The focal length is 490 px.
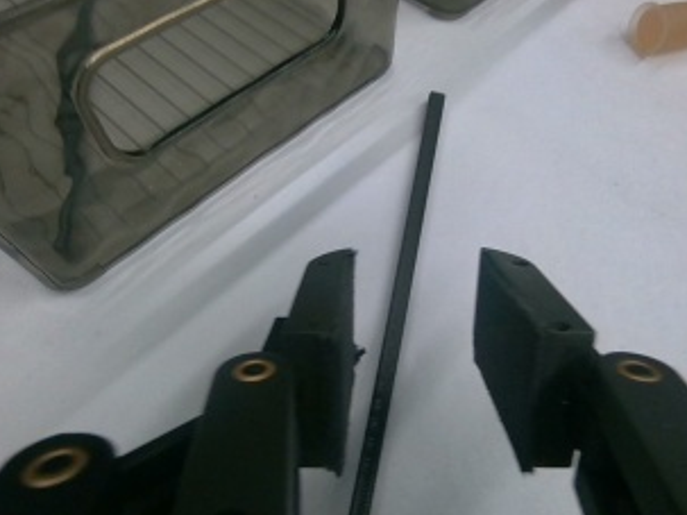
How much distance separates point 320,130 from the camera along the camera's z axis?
185 mm

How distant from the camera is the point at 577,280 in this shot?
0.152 metres

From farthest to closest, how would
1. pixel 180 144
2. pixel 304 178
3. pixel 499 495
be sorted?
1. pixel 304 178
2. pixel 180 144
3. pixel 499 495

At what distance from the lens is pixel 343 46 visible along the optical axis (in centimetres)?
16.9

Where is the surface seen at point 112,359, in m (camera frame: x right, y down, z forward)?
(-0.065, 0.029, 0.141)

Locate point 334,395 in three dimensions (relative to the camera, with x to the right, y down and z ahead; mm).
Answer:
(-1, 22, 79)

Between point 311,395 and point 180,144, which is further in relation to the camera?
point 180,144

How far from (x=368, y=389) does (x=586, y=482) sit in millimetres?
74

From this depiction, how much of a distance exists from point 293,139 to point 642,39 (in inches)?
6.16

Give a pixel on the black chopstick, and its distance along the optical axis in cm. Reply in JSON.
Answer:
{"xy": [402, 293], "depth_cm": 15.0}

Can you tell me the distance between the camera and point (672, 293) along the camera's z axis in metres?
0.149

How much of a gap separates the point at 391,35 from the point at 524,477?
0.158m

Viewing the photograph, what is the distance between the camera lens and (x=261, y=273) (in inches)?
6.09

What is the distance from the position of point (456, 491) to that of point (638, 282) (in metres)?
0.088

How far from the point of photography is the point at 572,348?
2.79 inches

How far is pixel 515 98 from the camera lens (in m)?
0.193

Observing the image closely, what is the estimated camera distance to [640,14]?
20.1cm

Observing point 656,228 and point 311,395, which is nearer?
point 311,395
